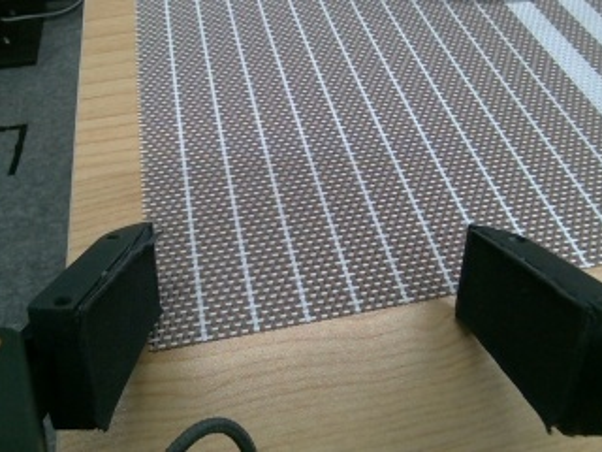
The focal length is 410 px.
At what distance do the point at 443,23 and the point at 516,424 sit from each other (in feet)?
0.48

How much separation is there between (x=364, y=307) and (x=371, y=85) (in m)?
0.08

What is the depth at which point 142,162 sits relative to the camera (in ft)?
0.40

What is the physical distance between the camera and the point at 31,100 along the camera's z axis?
3.164ft

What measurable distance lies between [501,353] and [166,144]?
106 millimetres

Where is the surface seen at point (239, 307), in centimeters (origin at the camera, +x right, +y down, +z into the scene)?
(-1.5, 2.0, 10.1)

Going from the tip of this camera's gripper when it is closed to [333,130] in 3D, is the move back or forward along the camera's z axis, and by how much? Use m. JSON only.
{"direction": "forward", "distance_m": 0.019}

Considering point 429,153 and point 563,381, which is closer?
point 563,381

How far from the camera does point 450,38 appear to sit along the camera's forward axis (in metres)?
0.16

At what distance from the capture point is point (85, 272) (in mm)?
67

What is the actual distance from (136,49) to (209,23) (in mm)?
31

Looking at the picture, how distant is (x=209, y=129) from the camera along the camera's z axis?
131mm

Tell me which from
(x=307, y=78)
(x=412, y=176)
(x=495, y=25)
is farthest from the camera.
(x=495, y=25)

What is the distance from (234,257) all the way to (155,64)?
3.35 inches

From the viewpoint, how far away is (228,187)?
0.393 ft

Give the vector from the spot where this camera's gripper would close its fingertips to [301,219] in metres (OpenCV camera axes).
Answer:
(-0.002, -0.009, 0.001)

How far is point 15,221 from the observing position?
31.09 inches

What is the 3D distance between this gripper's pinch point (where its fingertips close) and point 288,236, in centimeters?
0.7

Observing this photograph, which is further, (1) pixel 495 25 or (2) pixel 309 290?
(1) pixel 495 25

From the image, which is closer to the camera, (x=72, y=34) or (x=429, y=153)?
(x=429, y=153)

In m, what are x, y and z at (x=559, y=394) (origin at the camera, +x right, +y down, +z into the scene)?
(0.040, 0.026, 0.065)

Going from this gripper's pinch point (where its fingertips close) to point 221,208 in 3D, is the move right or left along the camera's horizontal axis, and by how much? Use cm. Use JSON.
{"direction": "left", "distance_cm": 2.5}

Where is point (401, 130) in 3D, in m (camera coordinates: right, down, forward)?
(0.032, -0.031, 0.135)

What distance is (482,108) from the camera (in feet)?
0.47

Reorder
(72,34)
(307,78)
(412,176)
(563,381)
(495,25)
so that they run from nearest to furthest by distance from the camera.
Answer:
(563,381) → (412,176) → (307,78) → (495,25) → (72,34)

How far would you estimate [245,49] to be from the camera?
0.15 meters

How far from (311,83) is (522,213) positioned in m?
0.08
